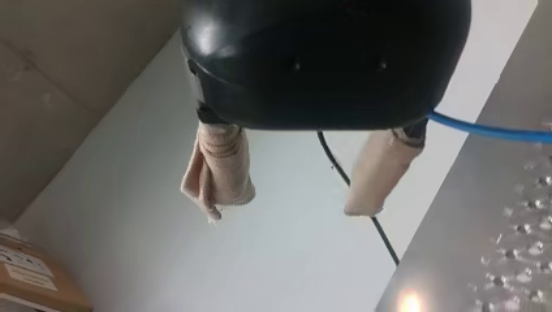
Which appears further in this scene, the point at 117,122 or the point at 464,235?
the point at 117,122

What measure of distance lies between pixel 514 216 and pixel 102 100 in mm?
2243

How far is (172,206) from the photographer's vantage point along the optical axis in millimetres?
1486

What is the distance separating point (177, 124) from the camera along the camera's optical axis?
178.3 cm

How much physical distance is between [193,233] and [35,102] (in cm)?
119.3

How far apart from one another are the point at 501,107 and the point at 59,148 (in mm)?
2184

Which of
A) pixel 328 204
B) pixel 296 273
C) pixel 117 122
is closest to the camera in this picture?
pixel 296 273

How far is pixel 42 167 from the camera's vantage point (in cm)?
201.8

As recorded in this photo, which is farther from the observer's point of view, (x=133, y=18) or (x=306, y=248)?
(x=133, y=18)

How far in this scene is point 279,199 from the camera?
1267 millimetres

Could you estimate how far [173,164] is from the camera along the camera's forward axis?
162.3cm

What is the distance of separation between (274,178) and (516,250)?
1085 mm

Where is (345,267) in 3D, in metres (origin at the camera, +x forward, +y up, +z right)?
(1.040, -0.260, 0.171)

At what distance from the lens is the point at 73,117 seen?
6.804 ft

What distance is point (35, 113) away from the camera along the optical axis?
6.373 ft

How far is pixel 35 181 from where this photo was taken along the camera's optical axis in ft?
6.594

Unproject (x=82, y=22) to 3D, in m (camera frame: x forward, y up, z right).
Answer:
(2.002, 0.735, -0.997)

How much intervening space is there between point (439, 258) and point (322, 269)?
2.696 feet

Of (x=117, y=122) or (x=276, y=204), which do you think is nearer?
(x=276, y=204)

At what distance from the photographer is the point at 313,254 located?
1104 millimetres

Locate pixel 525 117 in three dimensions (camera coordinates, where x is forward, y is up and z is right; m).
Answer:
(0.306, 0.039, 0.189)

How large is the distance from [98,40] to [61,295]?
4.531 feet

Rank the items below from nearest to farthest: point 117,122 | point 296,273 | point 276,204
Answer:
point 296,273 → point 276,204 → point 117,122
